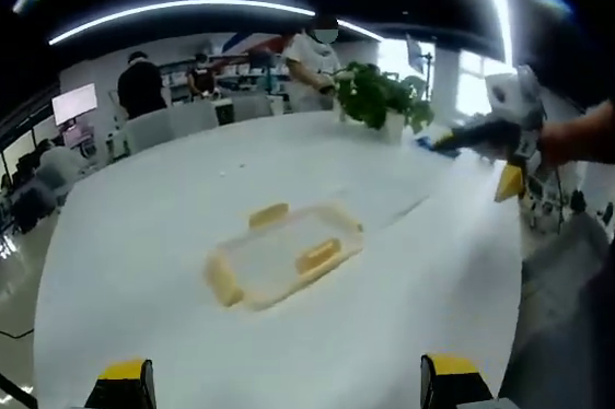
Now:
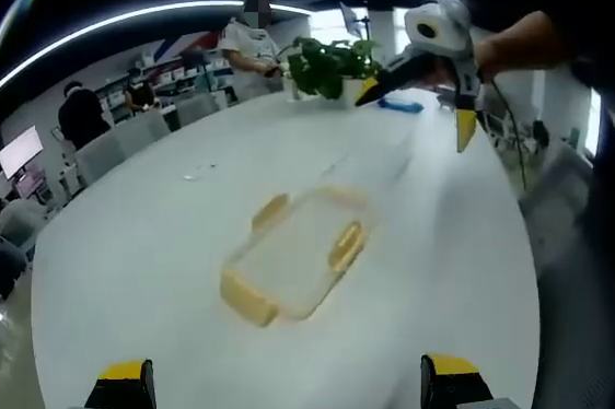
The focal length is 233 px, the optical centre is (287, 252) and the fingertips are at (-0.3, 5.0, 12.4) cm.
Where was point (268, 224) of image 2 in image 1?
[266, 226]
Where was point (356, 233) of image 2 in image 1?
[331, 250]
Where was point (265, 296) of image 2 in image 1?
[238, 283]
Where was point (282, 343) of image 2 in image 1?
[237, 324]
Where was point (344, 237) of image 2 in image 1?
[316, 250]
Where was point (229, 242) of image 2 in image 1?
[227, 233]
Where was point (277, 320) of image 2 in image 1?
[239, 304]
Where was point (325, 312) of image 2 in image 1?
[281, 308]
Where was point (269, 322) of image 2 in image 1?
[233, 303]
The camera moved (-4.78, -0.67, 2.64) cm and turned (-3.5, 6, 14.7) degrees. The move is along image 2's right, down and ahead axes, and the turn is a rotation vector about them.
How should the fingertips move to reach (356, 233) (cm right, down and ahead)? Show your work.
Match in image 1: (331, 250)
Lens distortion: small
With the camera's turn undone = (331, 250) rotated by (3.5, -6, -14.7) degrees = (303, 228)
Shift in x = 303 − 356 = -53 px
Pixels from centre = 303 − 287 = 16 px
Depth = (focal length × move right − pixels from centre × move ahead) / shift = (233 × (-4.78) − 16 × 2.64) / (-53) = (-1113.74 − 42.24) / (-53) = -1155.98 / (-53) = 21.8 cm
Right of the camera ≈ 6.6 cm
Down from the camera ≈ -1.9 cm
From the fingertips = (right, down, depth) − fingertips = (6.6, -1.9, 21.8) − (-0.3, 5.0, 12.4) = (6.9, -6.9, 9.4) cm
Between the fingers? no
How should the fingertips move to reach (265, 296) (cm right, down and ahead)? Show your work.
Match in image 1: (238, 283)
Lens distortion: small
With the camera's turn undone = (238, 283) rotated by (3.5, -6, -14.7) degrees = (221, 284)
Shift in x = 221 − 265 = -44 px
Pixels from centre = 221 − 287 = -66 px
Depth = (focal length × move right − pixels from centre × move ahead) / shift = (233 × (-4.78) − (-66) × 2.64) / (-44) = (-1113.74 − (-174.24)) / (-44) = -939.5 / (-44) = 21.4 cm
Right of the camera = (x − centre x) × depth / focal length = (265 − 287) × 21.4 / 233 = -2.0 cm
Down from the camera = (y − centre y) × depth / focal length = (296 − 252) × 21.4 / 233 = 4.0 cm
From the fingertips = (right, down, depth) − fingertips = (-2.0, 4.0, 21.4) − (-0.3, 5.0, 12.4) = (-1.7, -1.0, 9.0) cm
Between the fingers? no
